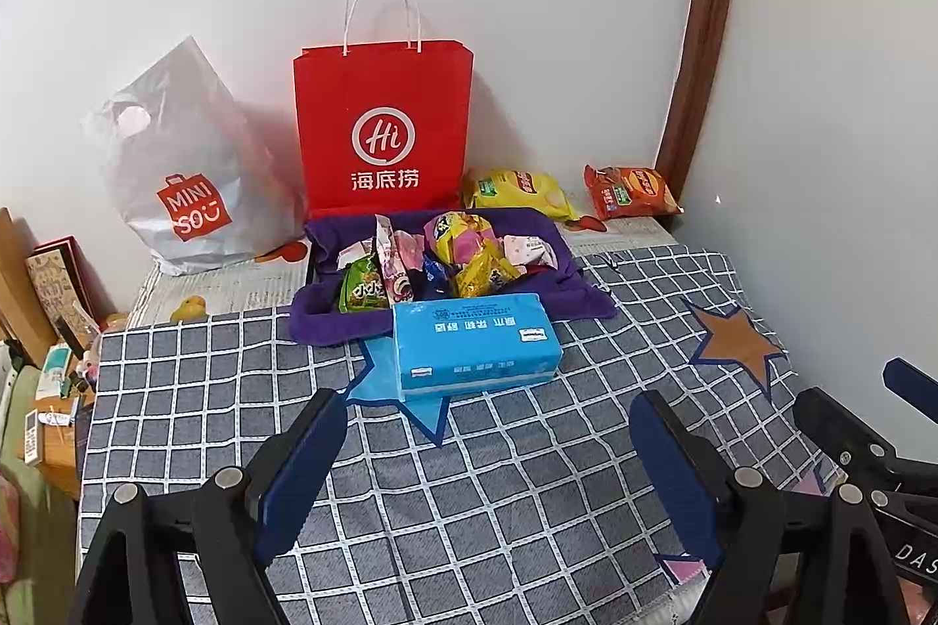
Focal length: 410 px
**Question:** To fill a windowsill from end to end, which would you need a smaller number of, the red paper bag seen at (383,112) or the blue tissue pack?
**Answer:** the red paper bag

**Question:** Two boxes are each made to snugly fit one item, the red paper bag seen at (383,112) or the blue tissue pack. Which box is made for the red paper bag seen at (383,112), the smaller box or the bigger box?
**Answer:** the bigger box

